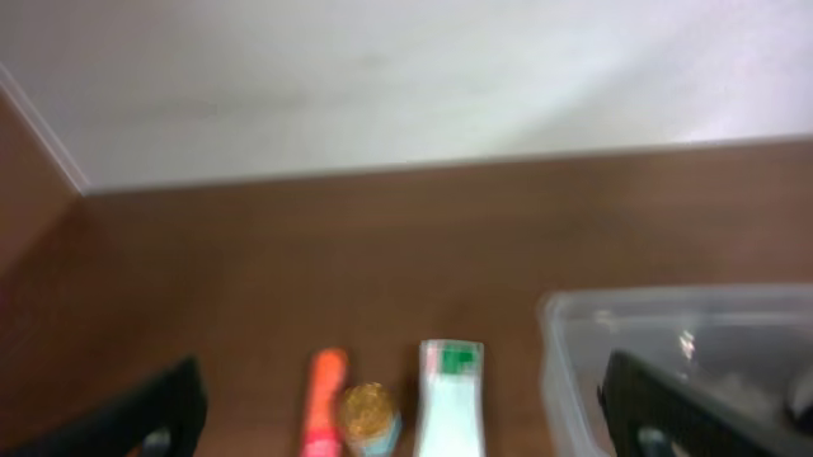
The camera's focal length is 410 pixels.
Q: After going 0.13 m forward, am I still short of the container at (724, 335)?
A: Yes.
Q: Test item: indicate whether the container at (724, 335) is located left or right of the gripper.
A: Right, no doubt.
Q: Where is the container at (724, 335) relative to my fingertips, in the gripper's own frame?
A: Move the gripper 0.267 m right, 0.160 m down and 0.200 m forward.
